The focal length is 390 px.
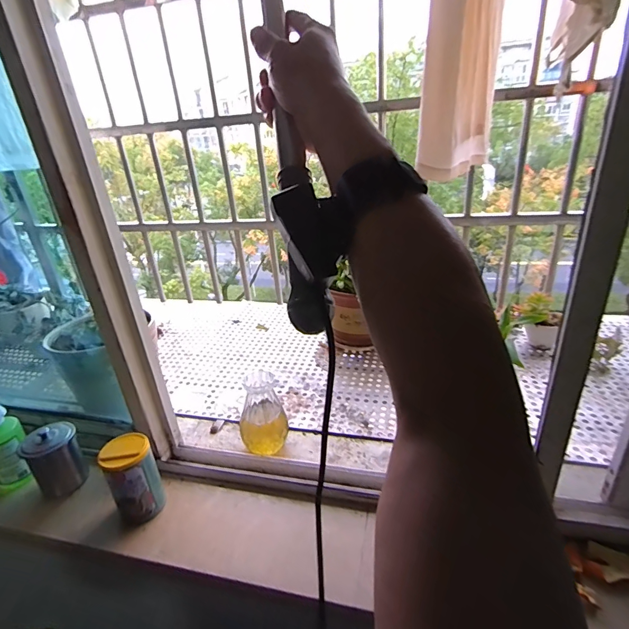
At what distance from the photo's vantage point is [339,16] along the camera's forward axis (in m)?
0.997

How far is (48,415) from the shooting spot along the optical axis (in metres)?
0.743

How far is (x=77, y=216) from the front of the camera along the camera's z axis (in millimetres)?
488

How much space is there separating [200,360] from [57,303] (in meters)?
0.741

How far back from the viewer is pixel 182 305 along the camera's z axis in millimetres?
1470

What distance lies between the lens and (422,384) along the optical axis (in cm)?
21.4

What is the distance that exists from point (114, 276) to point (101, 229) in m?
0.064

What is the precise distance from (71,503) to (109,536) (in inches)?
4.67

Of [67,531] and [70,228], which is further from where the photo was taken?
[67,531]

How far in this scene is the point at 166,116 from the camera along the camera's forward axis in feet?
4.019

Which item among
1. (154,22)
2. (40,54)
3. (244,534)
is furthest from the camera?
(154,22)

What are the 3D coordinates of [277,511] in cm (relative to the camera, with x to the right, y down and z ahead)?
(-5.4, 28.8, 56.4)

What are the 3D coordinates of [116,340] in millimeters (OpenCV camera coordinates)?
(-284, 37, 555)

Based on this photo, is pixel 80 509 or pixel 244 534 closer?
pixel 244 534

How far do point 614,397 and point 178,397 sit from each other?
3.133 feet

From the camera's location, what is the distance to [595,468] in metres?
0.652

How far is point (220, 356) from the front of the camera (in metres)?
1.087

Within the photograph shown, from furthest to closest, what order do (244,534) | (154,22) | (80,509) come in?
(154,22) → (80,509) → (244,534)

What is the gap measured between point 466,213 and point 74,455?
107.3 cm

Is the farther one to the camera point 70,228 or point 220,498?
point 220,498

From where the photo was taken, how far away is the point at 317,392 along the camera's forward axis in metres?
0.903

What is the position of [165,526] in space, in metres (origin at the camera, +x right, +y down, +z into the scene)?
(-0.216, 0.307, 0.561)

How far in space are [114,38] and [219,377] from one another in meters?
1.044
